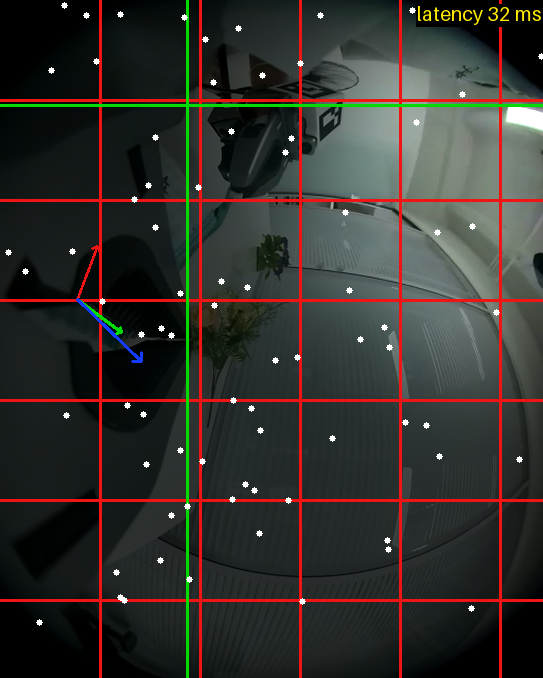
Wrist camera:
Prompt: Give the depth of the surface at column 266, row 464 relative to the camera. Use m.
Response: 0.343m

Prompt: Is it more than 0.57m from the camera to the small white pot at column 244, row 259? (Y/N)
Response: N

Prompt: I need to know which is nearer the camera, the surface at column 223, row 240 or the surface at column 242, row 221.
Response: the surface at column 223, row 240

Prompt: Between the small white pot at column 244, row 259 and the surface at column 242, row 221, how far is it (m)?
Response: 0.155m

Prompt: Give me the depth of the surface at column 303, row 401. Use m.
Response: 0.424m

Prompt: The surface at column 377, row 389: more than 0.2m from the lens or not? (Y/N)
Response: Y

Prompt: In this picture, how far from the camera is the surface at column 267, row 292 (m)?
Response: 0.649m

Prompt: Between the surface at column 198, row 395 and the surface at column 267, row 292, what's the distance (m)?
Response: 0.487m

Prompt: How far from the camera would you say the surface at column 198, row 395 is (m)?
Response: 0.304m

